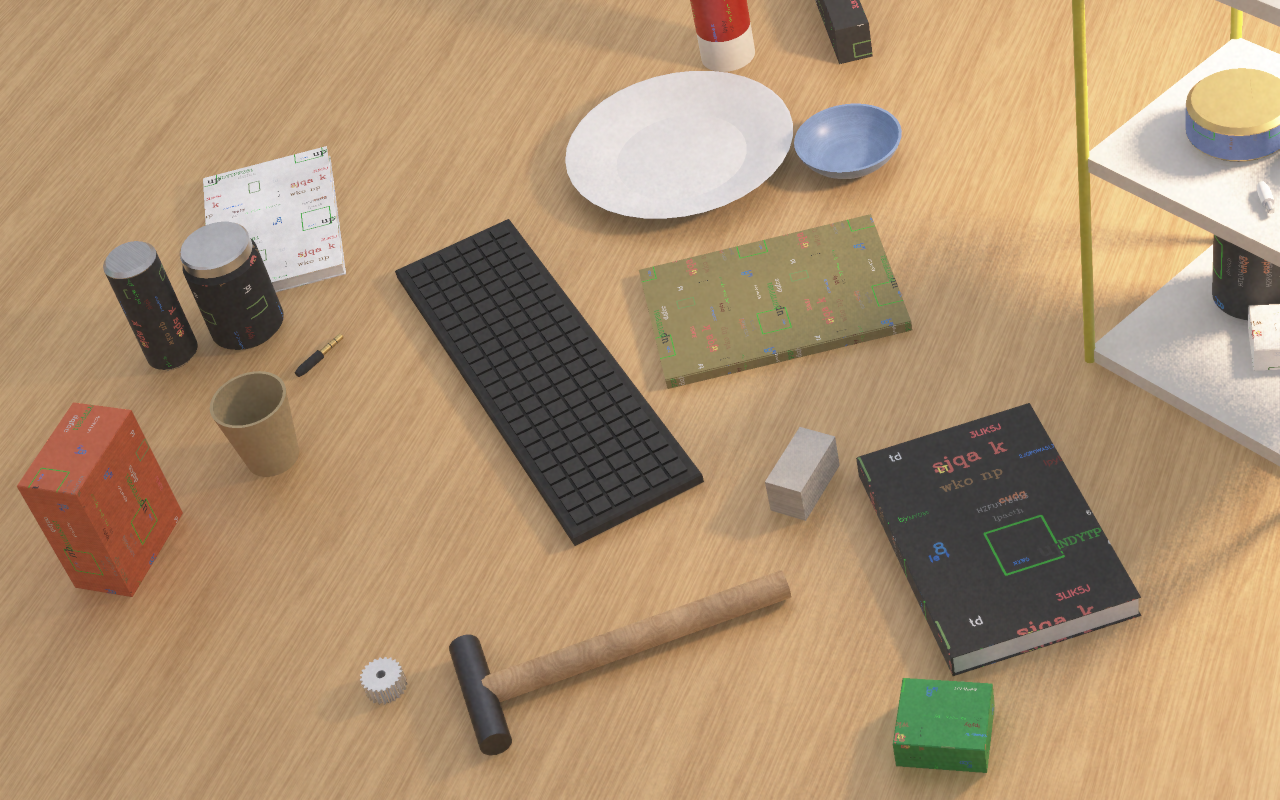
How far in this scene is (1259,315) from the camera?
6.034ft

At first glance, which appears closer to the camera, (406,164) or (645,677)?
(645,677)

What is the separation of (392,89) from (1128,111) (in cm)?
81.8

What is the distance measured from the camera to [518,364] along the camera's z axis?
1997mm

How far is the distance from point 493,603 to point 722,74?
714 millimetres

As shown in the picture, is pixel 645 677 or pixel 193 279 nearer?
pixel 645 677

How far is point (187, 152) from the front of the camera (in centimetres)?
236.1

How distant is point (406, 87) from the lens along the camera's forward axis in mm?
2374

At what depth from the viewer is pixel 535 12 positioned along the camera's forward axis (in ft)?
7.982

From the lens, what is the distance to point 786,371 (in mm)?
1952

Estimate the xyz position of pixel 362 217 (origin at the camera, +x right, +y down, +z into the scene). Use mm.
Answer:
(-294, -194, 2223)

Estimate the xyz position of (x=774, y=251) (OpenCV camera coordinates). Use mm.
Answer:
(132, -146, 2053)

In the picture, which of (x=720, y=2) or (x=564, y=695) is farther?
(x=720, y=2)

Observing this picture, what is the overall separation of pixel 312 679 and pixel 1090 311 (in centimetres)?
75.0

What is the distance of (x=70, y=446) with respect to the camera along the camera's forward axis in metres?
1.841

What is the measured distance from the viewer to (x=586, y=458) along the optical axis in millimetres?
1895

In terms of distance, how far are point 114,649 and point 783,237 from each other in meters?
0.747

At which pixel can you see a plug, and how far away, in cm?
[1265,196], 164.2 cm
